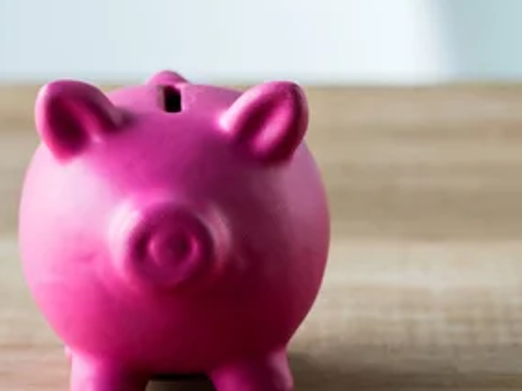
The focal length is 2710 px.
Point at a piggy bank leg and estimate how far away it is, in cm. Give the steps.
Pixel: (255, 382)
Opposite edges: (214, 386), (290, 379)
Span in pixels = sqrt((290 - 214)^2 + (386 - 379)^2) = 76 px
Actual span ≈ 2.1 cm
Distance from the camera = focal length * actual span / span in pixels = 2710 * 2.1 / 76 = 74.9 cm
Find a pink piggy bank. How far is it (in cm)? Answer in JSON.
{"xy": [176, 235], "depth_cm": 71.5}
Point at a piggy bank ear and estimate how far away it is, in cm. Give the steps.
Pixel: (74, 117)
Opposite edges: (35, 120), (122, 113)
Span in pixels = sqrt((122 - 35)^2 + (120 - 113)^2) = 87 px
Actual span ≈ 2.4 cm
Distance from the camera = focal length * actual span / span in pixels = 2710 * 2.4 / 87 = 74.8 cm
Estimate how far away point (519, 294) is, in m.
0.834
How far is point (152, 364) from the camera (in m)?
0.735
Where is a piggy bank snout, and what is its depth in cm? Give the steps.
Pixel: (168, 246)
Opposite edges: (111, 240), (225, 249)
Span in pixels = sqrt((225 - 111)^2 + (249 - 240)^2) = 114 px
Actual span ≈ 3.0 cm
Distance from the camera = focal length * actual span / span in pixels = 2710 * 3.0 / 114 = 71.3 cm
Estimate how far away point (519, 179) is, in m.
0.960
